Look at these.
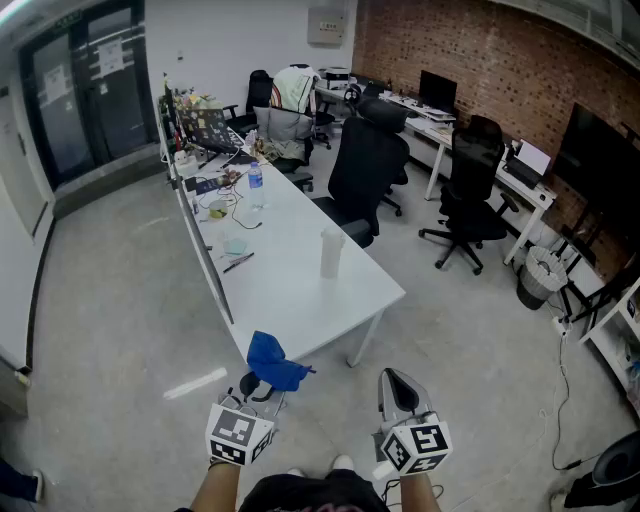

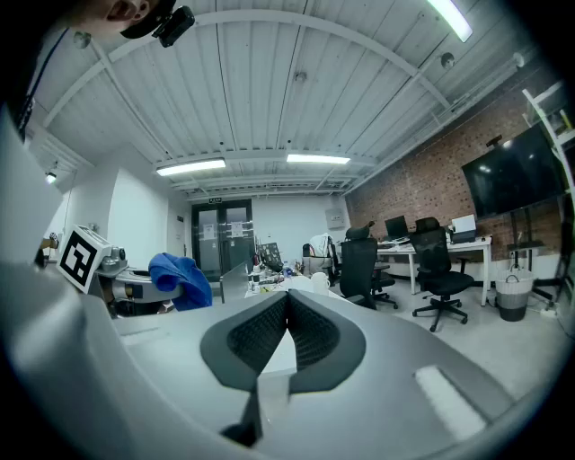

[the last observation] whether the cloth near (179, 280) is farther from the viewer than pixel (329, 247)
No
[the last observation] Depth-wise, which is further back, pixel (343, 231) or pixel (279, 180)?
pixel (343, 231)
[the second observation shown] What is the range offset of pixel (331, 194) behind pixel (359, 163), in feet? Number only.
5.2
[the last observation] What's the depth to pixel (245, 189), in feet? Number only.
12.1
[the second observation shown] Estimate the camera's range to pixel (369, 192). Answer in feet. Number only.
10.6
